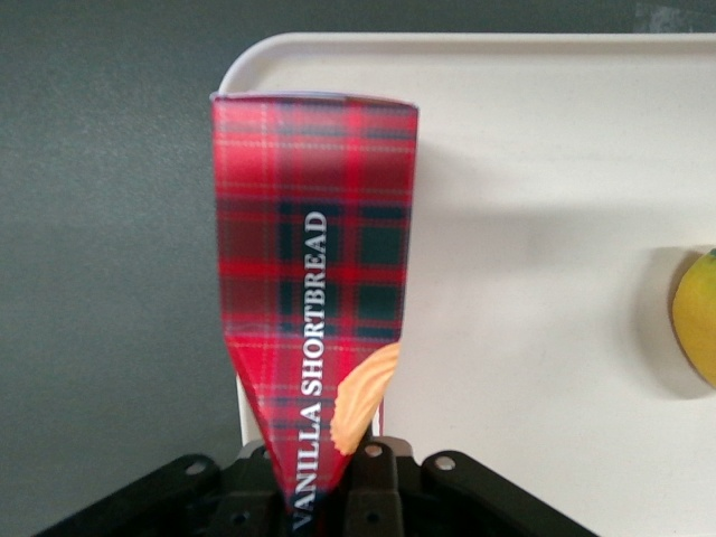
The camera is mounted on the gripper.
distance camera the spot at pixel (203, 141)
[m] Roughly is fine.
Somewhere near 0.18m.

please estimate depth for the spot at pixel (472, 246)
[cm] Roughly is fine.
Maybe 20cm.

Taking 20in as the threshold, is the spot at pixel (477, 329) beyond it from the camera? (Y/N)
N

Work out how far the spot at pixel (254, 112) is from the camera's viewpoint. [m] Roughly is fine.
0.08m, roughly.

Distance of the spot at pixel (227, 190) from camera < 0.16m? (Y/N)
Y

